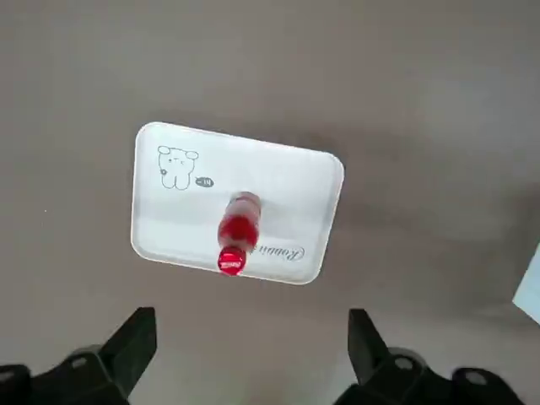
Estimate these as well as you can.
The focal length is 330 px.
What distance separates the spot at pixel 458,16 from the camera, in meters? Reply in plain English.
The depth of the spot at pixel 458,16 is 0.43 meters.

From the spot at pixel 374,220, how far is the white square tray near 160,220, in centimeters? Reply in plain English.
Measured in 3D, the distance from the spot at pixel 374,220 to the white square tray near 160,220 is 34 centimeters.

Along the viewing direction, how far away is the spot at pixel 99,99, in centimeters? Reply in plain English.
In this image, the depth of the spot at pixel 99,99 is roughly 46 centimeters.

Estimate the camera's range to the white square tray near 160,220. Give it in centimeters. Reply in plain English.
Looking through the camera, the white square tray near 160,220 is about 52 centimeters away.

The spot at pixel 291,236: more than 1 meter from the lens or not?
no

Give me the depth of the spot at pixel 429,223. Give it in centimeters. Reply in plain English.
The estimated depth of the spot at pixel 429,223 from the camera is 52 centimeters.

